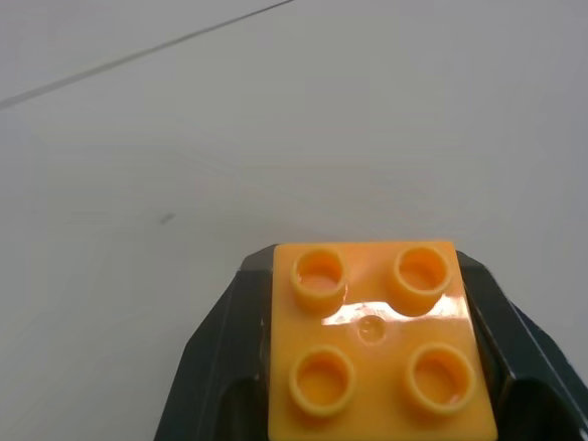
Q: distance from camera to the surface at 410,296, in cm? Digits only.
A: 6.5
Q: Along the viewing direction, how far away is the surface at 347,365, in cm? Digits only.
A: 6.0
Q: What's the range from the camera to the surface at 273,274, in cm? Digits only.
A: 7.3
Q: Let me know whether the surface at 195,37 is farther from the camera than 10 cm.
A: yes
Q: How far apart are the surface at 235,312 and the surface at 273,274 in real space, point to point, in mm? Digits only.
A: 10
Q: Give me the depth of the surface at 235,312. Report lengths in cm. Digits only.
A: 6.9
